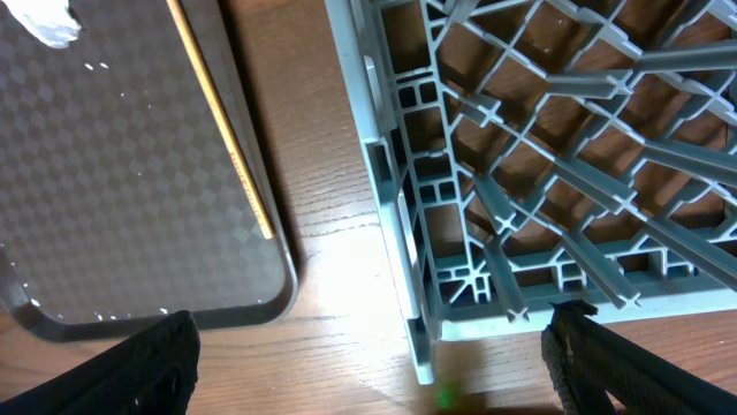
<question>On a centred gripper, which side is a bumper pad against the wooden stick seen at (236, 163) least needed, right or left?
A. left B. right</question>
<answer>B.</answer>
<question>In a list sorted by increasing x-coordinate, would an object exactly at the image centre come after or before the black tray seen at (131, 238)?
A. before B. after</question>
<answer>B.</answer>
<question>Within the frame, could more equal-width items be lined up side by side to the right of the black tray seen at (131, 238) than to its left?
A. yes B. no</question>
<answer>A.</answer>
